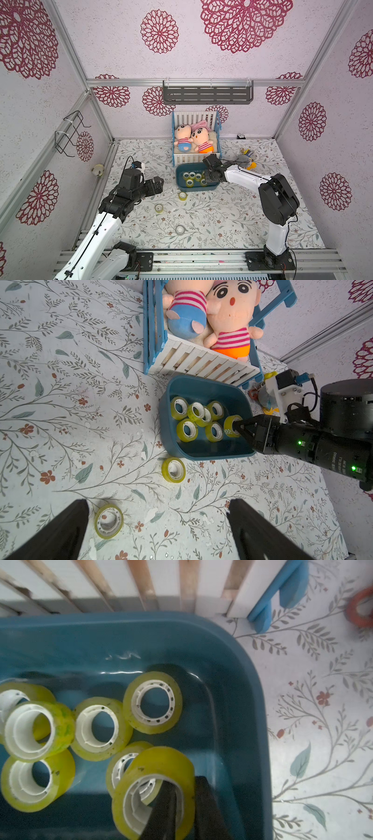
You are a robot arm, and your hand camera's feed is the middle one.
- camera depth of the roll at (109, 521): 236 mm
- the surface at (19, 393) depth from viewpoint: 208 mm
- farther from viewpoint the surface at (235, 535) vs the surface at (169, 450): the surface at (169, 450)
- Distance (the roll at (109, 521), the surface at (169, 450)): 152 mm
- shallower of the surface at (0, 501) and the surface at (326, 426): the surface at (0, 501)
- the surface at (73, 299) depth from viewpoint: 300 mm
- true distance the surface at (137, 330) to the surface at (0, 501): 396 mm
